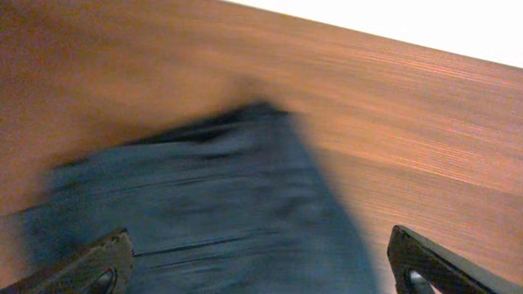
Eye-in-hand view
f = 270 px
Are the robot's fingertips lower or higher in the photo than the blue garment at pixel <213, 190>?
Lower.
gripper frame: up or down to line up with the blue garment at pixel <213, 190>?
Down.
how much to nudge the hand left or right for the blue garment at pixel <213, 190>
Left: 5.0 centimetres.
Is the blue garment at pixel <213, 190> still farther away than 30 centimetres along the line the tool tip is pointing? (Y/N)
N.
